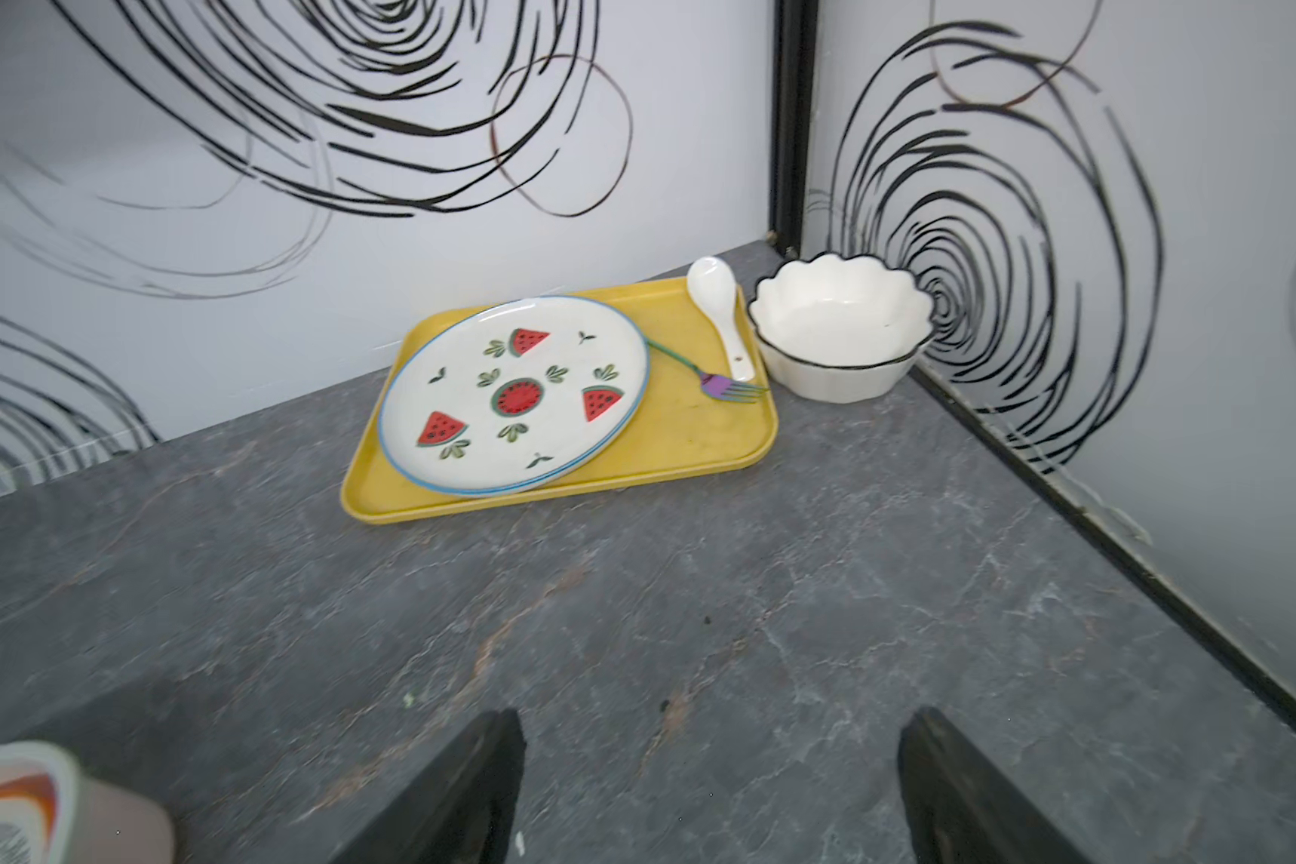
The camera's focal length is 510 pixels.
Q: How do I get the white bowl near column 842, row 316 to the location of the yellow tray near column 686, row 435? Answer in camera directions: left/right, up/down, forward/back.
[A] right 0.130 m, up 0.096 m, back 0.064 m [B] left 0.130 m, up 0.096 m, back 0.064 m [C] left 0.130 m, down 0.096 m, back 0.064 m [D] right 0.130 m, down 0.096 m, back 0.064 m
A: [C] left 0.130 m, down 0.096 m, back 0.064 m
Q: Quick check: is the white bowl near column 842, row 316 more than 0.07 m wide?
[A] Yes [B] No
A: [A] Yes
